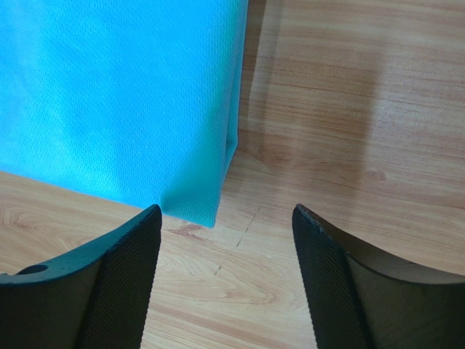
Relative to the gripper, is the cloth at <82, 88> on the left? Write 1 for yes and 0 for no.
1
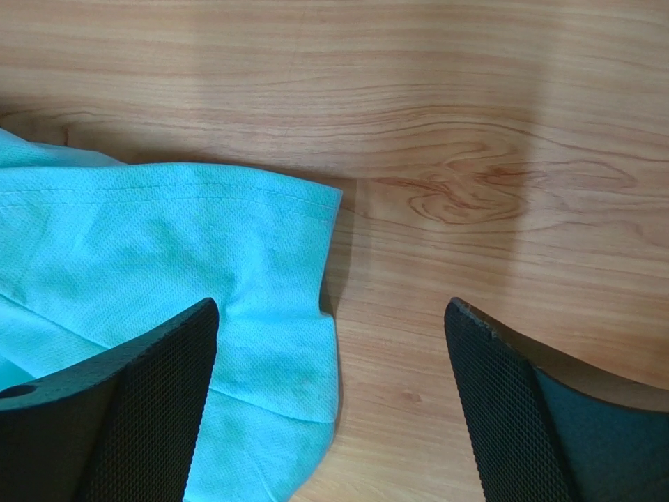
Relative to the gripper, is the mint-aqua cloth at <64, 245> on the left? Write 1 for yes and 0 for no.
1
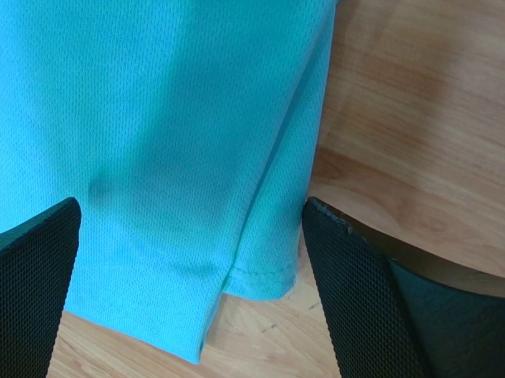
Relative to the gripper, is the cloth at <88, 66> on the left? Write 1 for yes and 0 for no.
1
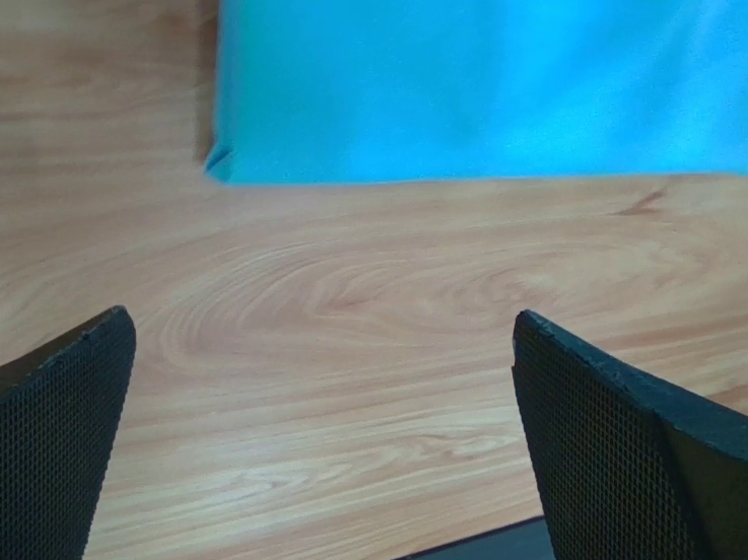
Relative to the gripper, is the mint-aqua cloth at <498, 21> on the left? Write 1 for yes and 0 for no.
0
